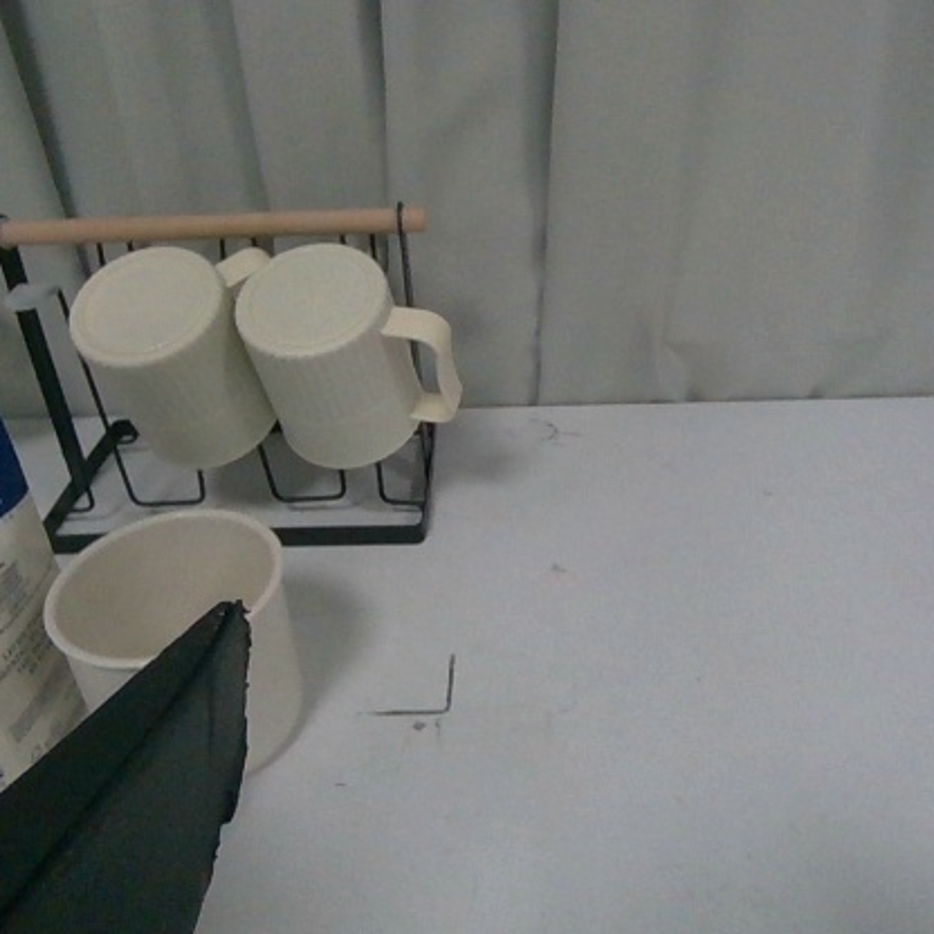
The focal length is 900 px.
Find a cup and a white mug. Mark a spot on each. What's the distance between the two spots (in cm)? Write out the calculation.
Cup: pixel (326, 333), depth ≈ 42.1 cm
White mug: pixel (151, 317), depth ≈ 42.5 cm
Gap across the image ≈ 8.5 cm
Depth gap = 42.5 − 42.1 = 0.4 cm
Distance = √(gap across the image² + depth gap²) = √(8.5² + 0.4²) = 8.5 cm
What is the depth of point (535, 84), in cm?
51.0
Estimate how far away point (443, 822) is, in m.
0.366
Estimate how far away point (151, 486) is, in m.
0.550
